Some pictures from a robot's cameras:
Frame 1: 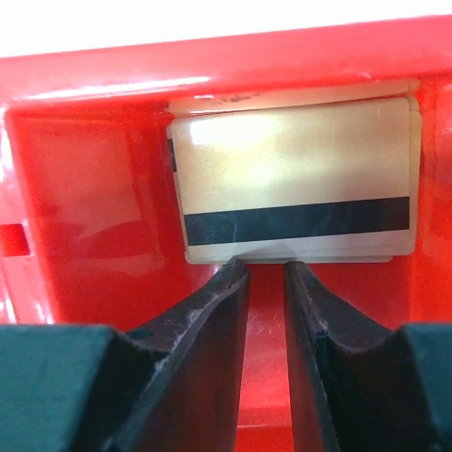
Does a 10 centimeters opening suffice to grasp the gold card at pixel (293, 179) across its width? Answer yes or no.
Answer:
Yes
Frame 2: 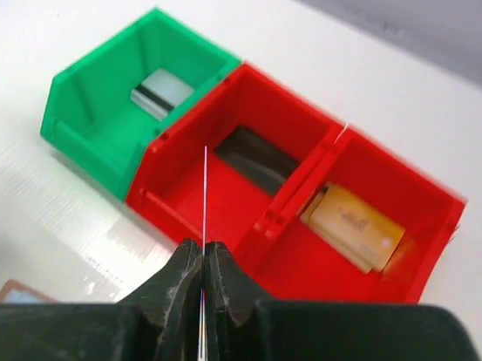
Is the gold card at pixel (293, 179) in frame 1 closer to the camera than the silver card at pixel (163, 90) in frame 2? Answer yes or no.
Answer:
Yes
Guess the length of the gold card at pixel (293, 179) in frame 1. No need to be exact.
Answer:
Approximately 9 centimeters
